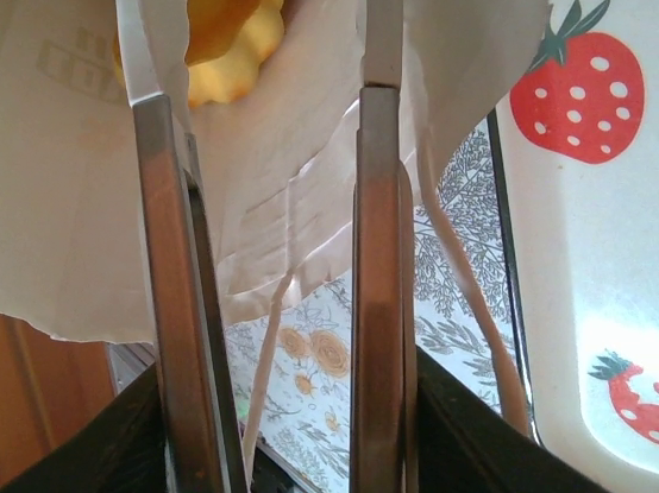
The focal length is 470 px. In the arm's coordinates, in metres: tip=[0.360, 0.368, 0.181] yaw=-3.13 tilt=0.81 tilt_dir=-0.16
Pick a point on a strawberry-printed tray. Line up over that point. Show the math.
Strawberry-printed tray: pixel (578, 120)
Going straight down, the gripper lands at: (556, 195)
Offset right in the picture: about 0.002 m
Offset up in the picture: about 0.033 m
Picture right, in the arm's axes = (cos(yaw), sin(yaw)) = (cos(-3.13), sin(-3.13)) = (-1.000, -0.012)
Picture up, in the arm's axes = (-sin(yaw), cos(yaw)) = (0.012, -1.000)
Move = offset right * picture right + offset up * picture up = 0.002 * (-1.000, -0.012) + 0.033 * (0.012, -1.000) = (-0.002, -0.033) m
Target = tip + move = (0.360, 0.368) + (-0.002, -0.033) = (0.358, 0.335) m
Distance to move = sqrt((-0.002)^2 + (-0.033)^2) = 0.033 m
Lined up before the move (within 0.02 m)? 0.033 >= 0.02, so no
